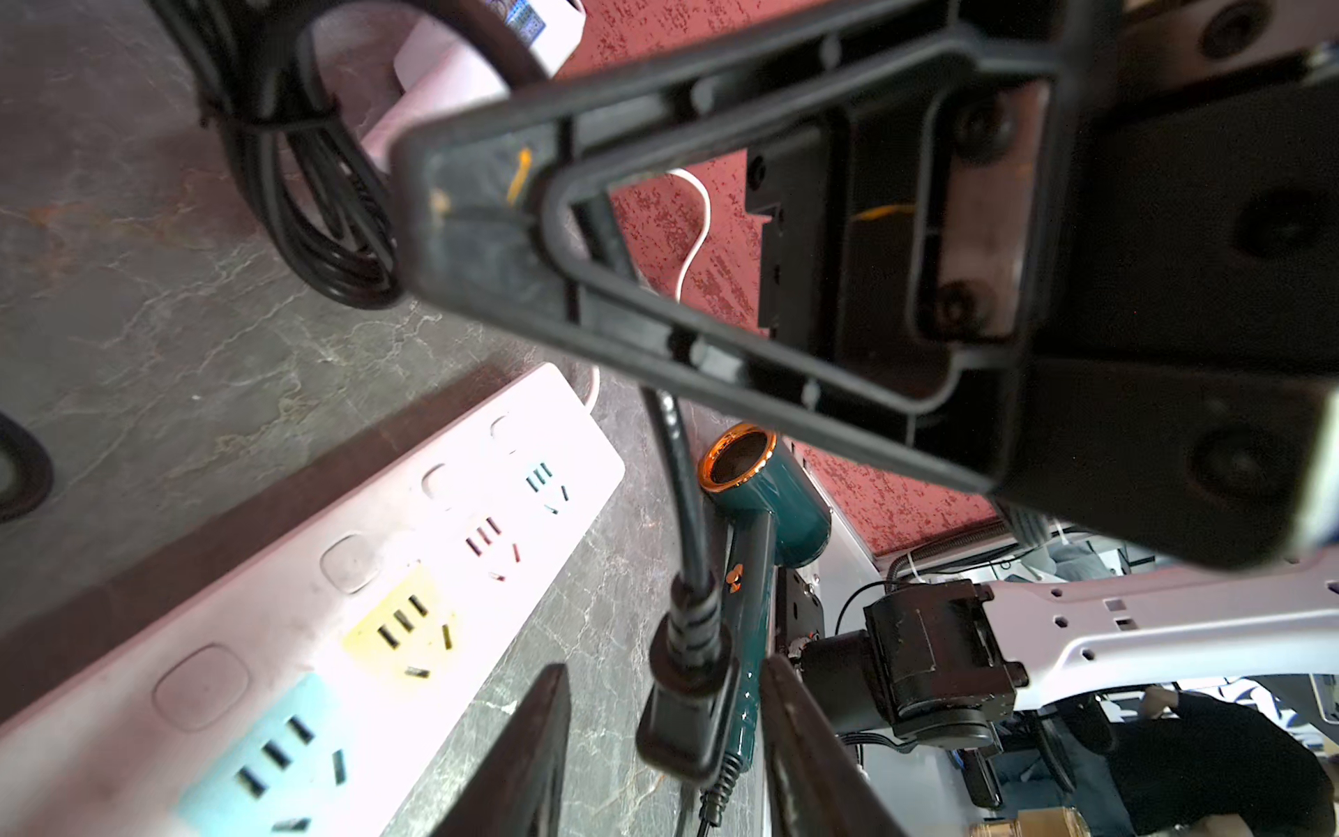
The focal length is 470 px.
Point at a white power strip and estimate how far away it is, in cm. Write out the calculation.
Location: (275, 601)
Endpoints: (251, 558), (408, 793)
Size in pixels = sqrt((408 - 251)**2 + (793 - 558)**2) = 283 px
Actual size ~ 7.8 cm
Distance = focal length * actual size / size in pixels = 470 * 7.8 / 283 = 13.0 cm
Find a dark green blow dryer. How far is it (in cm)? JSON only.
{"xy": [767, 507], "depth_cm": 37.3}
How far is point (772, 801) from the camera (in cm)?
8.5
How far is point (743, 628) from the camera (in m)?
0.306
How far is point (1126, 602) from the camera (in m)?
0.285
